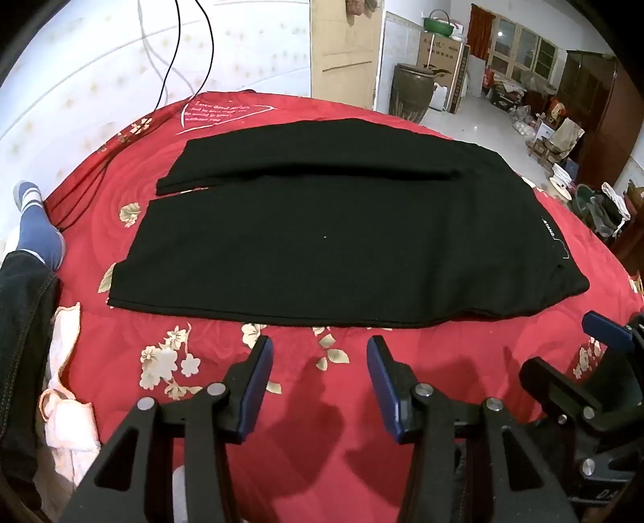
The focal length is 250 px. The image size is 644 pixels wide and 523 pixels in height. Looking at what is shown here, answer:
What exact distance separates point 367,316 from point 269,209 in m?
0.15

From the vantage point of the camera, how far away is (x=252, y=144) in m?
0.31

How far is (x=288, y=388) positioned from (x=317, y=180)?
221 millimetres

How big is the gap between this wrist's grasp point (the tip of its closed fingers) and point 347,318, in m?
0.07

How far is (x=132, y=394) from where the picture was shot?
0.499ft

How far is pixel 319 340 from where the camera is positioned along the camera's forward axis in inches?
7.37

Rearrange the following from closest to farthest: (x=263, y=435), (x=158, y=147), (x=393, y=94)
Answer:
(x=263, y=435)
(x=158, y=147)
(x=393, y=94)

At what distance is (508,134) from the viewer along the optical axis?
6.289ft

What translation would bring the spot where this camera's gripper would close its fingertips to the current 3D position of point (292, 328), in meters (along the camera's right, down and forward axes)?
(-0.020, 0.006, 0.062)

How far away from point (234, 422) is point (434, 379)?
162mm

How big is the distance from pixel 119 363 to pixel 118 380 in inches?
0.65

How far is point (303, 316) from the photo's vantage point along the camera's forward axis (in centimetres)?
19.3

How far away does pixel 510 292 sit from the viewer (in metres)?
0.19

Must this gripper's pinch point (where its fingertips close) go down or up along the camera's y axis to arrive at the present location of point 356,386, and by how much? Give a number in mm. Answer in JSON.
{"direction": "down", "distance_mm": 46}

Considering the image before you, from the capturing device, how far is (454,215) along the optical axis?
0.800 ft

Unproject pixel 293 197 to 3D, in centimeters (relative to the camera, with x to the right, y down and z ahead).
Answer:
(-2.6, -8.6, 25.8)

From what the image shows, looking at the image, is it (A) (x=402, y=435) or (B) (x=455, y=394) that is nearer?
(A) (x=402, y=435)

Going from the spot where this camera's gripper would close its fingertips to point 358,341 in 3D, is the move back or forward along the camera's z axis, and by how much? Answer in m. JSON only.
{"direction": "forward", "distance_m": 0.056}

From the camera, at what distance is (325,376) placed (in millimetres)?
172

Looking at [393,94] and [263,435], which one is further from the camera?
[393,94]

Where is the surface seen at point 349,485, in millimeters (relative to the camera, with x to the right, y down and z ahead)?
(23, 148, 128)

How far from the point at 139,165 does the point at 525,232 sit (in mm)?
602

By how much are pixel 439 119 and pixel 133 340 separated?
2.62 m

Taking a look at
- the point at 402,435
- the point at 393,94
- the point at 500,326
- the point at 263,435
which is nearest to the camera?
the point at 402,435

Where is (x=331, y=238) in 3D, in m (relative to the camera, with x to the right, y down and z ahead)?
(0.013, -0.035, 0.230)

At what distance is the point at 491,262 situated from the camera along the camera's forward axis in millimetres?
212
